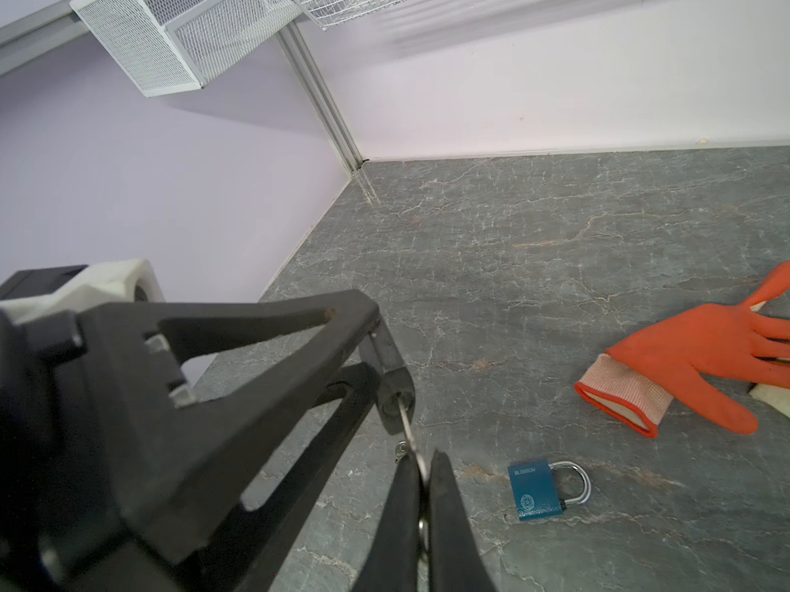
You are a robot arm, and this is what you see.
Were the photo printed and hung upside down on a wall, which of the blue padlock or the orange glove would be seen nearer the ceiling? The blue padlock
If a cloth were dragged sideways across the view toward the left, which would be the final one it met, the orange glove or the blue padlock? The blue padlock
For a person standing opposite the camera and facing it, which side of the orange glove is the blue padlock on from their point of view, left or right? Right
